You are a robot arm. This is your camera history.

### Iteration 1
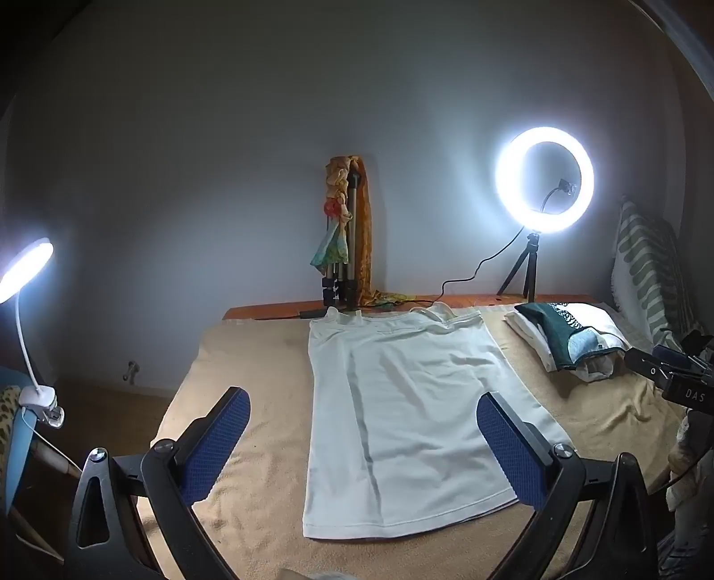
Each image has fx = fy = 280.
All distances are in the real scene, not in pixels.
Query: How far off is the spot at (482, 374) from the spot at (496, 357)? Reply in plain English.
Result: I'd say 6.5 cm.
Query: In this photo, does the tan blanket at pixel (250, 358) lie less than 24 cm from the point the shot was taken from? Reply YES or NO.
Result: NO

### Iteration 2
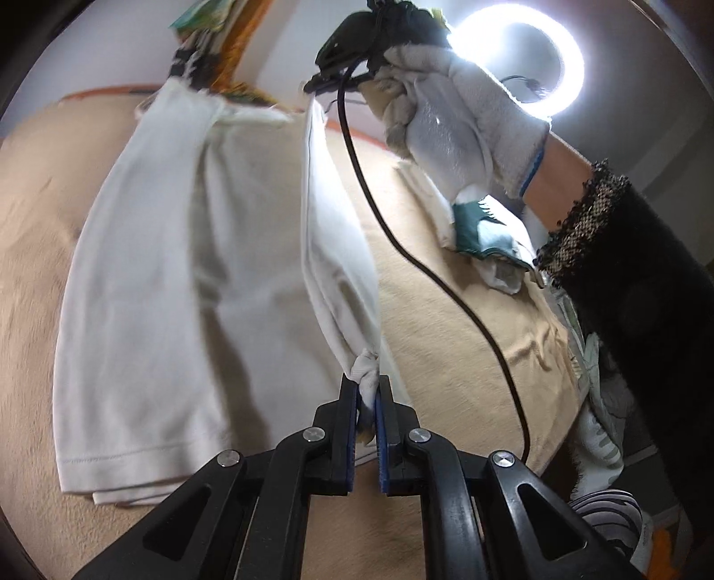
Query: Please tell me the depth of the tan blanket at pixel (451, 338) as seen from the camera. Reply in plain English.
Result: Looks like 25.0 cm.
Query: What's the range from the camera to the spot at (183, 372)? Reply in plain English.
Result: Close to 11.3 cm.
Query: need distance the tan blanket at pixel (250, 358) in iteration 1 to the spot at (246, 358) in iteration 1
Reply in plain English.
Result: 0.8 cm or so.
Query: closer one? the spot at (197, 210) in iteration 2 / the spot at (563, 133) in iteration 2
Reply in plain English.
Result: The spot at (197, 210) in iteration 2, by the look of it.
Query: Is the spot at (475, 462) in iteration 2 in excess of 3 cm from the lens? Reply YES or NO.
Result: YES
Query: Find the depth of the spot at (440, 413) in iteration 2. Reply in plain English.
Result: Maybe 19.5 cm.
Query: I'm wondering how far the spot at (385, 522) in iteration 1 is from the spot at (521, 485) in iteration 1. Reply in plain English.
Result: roughly 22.4 cm
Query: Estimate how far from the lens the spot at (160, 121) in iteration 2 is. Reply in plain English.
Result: The depth is 18.2 cm.
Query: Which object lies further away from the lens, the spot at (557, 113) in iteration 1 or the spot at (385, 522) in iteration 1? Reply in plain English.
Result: Farther: the spot at (557, 113) in iteration 1
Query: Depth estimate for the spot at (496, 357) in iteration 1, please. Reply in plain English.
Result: That's 45.4 cm.
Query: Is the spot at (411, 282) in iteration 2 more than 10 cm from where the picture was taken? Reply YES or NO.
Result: YES
